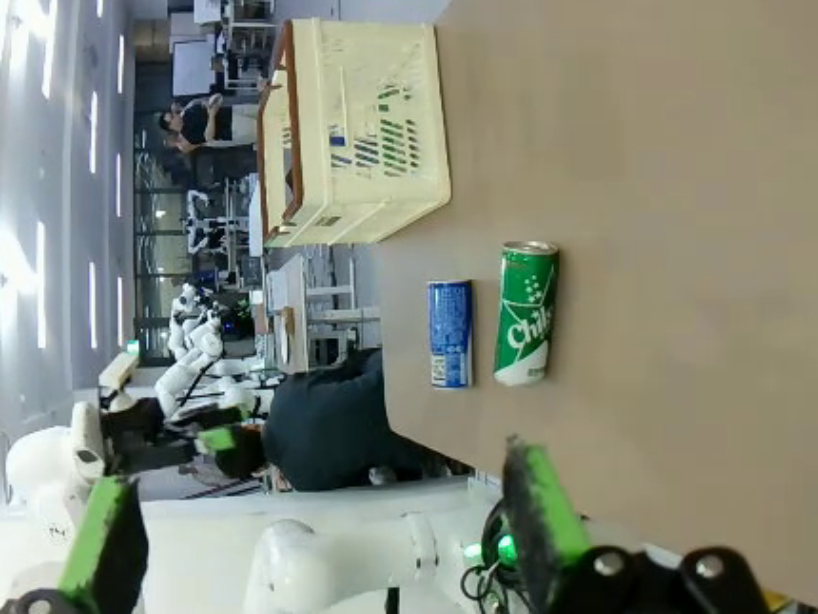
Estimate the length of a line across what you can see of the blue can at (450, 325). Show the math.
True size: about 13.1 cm
Opposite edges: (450, 282), (450, 388)
Size in the image = 388 - 282 = 106 px
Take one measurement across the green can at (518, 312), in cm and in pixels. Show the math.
True size: about 5.3 cm
Opposite edges: (498, 311), (553, 315)
Size in the image = sqrt((553 - 498)^2 + (315 - 311)^2) = 55 px
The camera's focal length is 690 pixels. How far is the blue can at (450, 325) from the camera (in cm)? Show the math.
Depth = focal length * true size / size in the image = 690 * 13.1 / 106 = 85.3 cm
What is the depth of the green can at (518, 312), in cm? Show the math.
Depth = focal length * true size / size in the image = 690 * 5.3 / 55 = 66.5 cm
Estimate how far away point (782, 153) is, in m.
0.345
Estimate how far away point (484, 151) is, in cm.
77.2
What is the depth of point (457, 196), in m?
0.860
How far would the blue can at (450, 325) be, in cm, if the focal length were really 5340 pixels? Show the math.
Depth = focal length * true size / size in the image = 5340 * 13.1 / 106 = 659.9 cm
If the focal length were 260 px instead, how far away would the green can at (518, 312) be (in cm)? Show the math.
Depth = focal length * true size / size in the image = 260 * 5.3 / 55 = 25.1 cm
